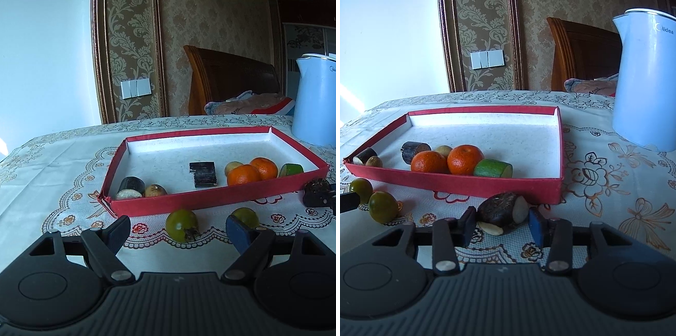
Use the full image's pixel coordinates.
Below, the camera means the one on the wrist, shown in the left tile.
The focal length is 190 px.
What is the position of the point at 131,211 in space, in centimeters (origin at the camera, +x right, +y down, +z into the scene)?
(-4.1, 4.8, 20.8)

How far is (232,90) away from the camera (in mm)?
1365

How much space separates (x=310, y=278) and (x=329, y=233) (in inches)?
6.72

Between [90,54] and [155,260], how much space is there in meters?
0.871

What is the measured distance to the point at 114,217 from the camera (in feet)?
0.705

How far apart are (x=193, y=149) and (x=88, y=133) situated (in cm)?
36.1

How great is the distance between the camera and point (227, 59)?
1333 millimetres

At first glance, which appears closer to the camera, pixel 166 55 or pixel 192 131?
pixel 192 131

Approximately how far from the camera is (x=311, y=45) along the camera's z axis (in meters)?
2.119

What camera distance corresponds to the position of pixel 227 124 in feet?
1.684

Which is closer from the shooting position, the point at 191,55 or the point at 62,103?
the point at 62,103

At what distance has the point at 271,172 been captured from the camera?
0.755 ft

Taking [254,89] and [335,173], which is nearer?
[335,173]

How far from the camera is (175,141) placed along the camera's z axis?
0.371 meters

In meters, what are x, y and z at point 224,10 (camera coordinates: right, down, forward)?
(0.475, -1.401, 1.231)

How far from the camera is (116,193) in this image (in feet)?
0.809

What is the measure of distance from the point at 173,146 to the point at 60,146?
33.0 cm
